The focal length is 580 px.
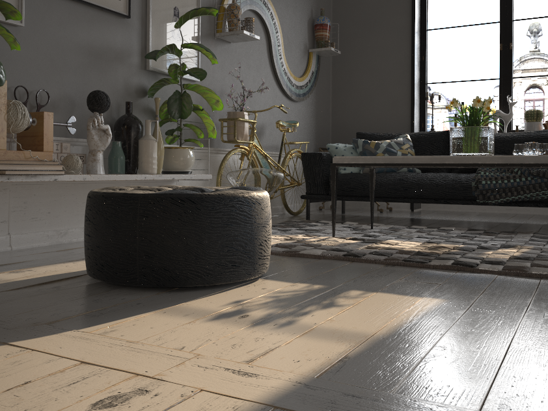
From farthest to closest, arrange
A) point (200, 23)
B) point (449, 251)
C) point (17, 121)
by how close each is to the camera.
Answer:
point (200, 23) → point (449, 251) → point (17, 121)

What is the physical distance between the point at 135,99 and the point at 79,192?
763mm

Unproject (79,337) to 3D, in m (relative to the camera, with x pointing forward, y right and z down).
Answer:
(1.43, -0.48, 0.32)

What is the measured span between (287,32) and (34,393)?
5.00 metres

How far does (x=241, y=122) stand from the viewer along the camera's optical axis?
4446 mm

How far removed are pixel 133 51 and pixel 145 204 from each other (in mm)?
2070

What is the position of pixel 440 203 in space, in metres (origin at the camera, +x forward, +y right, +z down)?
(4.39, 1.27, -0.02)

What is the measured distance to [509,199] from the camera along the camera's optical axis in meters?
4.07

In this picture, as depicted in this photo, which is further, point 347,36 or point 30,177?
point 347,36

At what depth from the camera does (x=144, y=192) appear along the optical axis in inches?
80.9

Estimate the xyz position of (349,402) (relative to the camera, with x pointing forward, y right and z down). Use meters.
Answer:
(1.06, 0.13, 0.35)

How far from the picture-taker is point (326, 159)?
16.1ft

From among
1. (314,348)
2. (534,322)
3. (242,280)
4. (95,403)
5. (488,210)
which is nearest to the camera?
(95,403)

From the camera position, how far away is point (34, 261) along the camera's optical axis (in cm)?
262

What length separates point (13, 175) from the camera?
8.63 feet

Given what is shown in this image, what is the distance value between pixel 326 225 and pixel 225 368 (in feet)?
10.0

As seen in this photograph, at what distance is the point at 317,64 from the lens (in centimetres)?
614

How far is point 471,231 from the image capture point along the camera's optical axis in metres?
3.93

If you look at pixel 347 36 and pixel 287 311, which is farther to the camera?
pixel 347 36

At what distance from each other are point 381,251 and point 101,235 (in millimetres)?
1419

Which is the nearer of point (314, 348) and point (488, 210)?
point (314, 348)

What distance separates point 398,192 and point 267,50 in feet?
6.06

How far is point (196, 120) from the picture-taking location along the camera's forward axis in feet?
14.3
